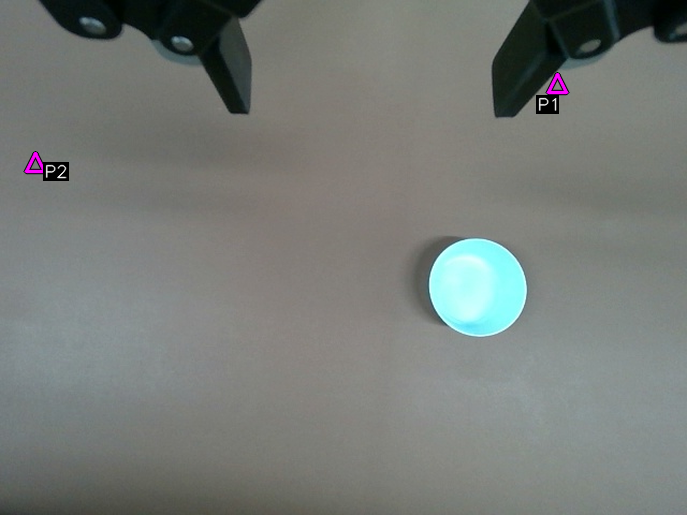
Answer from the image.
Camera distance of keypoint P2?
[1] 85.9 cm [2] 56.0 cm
2
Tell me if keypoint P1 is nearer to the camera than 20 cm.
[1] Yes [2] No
2
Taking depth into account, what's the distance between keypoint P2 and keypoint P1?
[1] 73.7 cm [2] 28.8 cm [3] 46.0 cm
1
